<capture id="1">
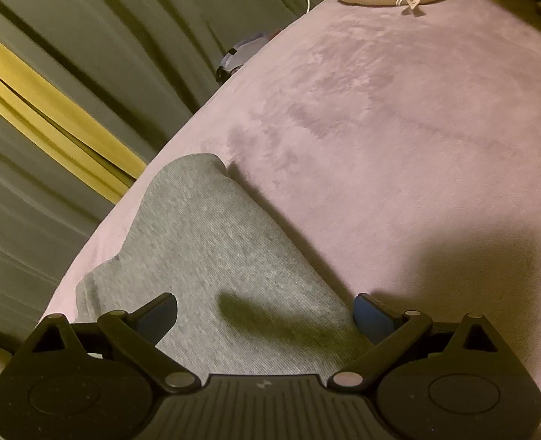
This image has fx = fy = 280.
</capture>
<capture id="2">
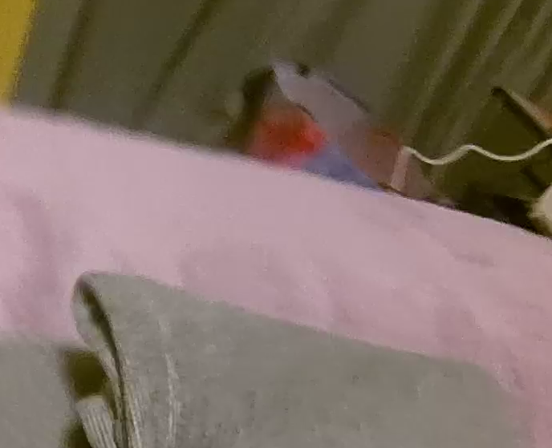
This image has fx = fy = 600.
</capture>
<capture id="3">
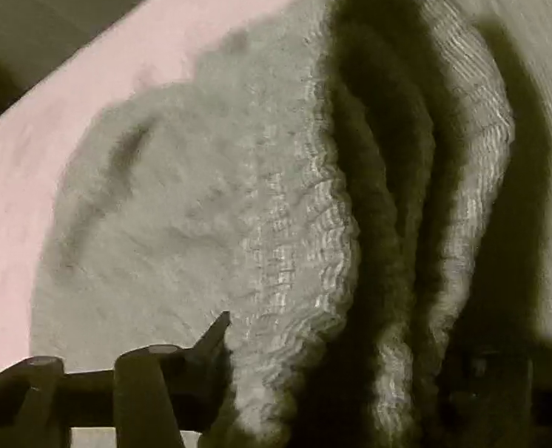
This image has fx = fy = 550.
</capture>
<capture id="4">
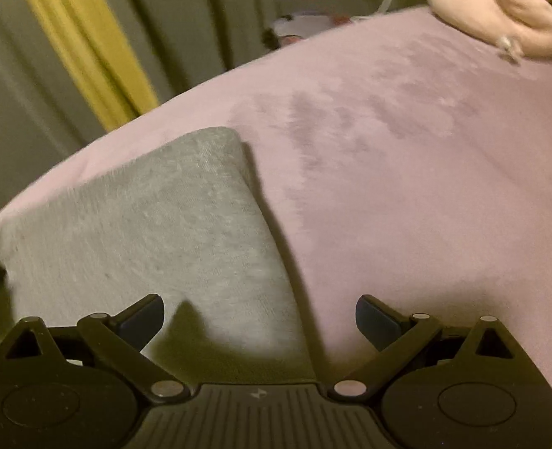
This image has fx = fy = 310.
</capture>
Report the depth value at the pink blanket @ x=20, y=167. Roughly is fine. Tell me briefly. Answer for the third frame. 0.57 metres or so.
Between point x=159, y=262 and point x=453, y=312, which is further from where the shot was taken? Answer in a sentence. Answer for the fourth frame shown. Point x=159, y=262 sits farther back.
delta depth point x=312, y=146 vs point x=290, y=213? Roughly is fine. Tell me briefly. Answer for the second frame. Roughly 0.72 metres farther from the camera.
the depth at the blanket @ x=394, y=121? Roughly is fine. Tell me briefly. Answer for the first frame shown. 0.21 metres, roughly.
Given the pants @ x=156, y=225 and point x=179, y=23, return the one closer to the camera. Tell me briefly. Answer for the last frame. Should be the pants @ x=156, y=225.
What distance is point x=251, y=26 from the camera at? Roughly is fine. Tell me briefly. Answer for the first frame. 1.00 metres or so.
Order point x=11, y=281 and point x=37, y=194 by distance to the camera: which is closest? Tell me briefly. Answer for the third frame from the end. Should be point x=11, y=281.
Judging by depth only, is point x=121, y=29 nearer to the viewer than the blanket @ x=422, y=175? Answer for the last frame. Nope
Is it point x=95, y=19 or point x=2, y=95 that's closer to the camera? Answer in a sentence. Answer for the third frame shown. Point x=95, y=19 is closest.
